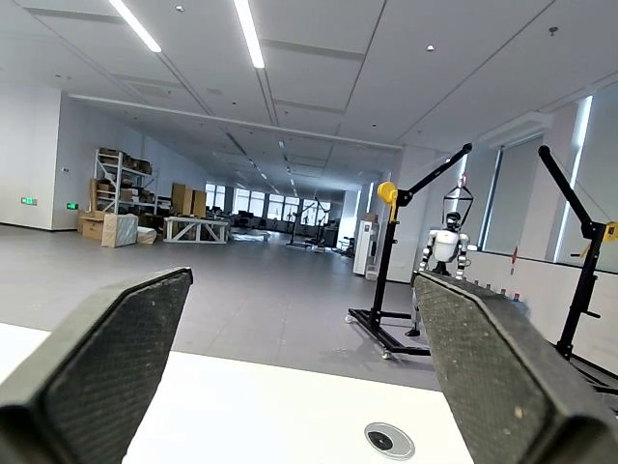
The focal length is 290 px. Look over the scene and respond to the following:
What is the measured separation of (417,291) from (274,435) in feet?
1.02

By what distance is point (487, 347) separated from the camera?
62 millimetres

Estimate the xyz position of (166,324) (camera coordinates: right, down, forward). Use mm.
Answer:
(-39, 20, 82)

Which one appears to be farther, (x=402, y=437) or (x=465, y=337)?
(x=402, y=437)

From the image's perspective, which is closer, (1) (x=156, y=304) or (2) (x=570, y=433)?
(2) (x=570, y=433)

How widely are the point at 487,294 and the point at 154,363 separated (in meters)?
0.08

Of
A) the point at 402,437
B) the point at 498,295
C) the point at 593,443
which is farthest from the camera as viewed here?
the point at 402,437

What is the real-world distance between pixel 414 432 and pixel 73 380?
0.41 meters

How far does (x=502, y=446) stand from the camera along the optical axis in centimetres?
5.6

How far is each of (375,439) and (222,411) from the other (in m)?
0.18

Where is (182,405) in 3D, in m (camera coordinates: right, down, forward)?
(-0.152, 0.183, 0.356)

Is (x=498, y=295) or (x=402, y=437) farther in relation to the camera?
(x=402, y=437)

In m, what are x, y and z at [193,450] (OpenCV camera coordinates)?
(-0.115, 0.196, 0.293)

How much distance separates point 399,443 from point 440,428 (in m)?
0.08

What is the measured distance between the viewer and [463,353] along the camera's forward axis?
0.07 metres

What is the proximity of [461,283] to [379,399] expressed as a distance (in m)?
0.41

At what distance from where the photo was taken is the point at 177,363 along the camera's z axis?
44.2 centimetres

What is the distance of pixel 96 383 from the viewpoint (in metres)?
0.05

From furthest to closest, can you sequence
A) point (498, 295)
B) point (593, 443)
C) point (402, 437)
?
point (402, 437), point (498, 295), point (593, 443)

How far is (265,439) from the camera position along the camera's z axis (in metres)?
0.32

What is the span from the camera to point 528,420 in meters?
0.05

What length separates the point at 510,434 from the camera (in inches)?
2.11

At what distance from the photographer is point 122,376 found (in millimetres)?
62
